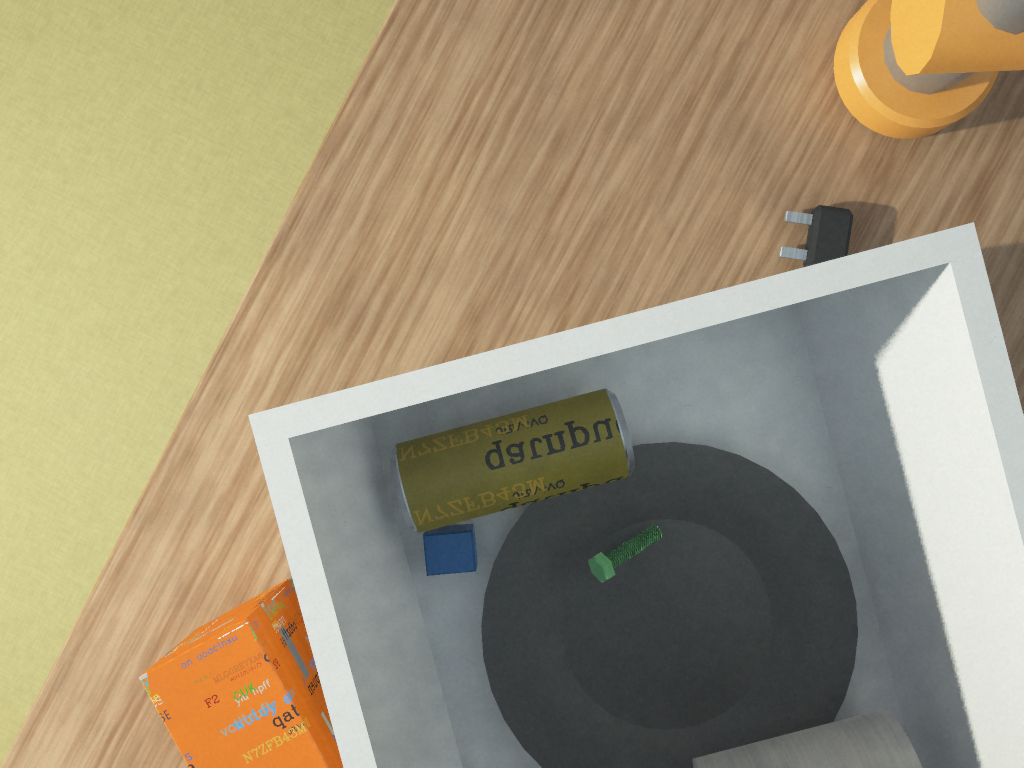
Input: Give me the depth of the plate located at (669,616).
Output: Around 60.8 centimeters.
Input: How far into the scene is the charger located at (821,234), counting from the camera?
Output: Around 59.5 centimeters.
Input: depth of the can located at (512,460)
Output: Around 54.3 centimeters.
Input: what depth is the block located at (450,550) at
Output: Around 58.4 centimeters.
Input: Depth reading at pixel (709,588)?
Output: Around 60.8 centimeters.
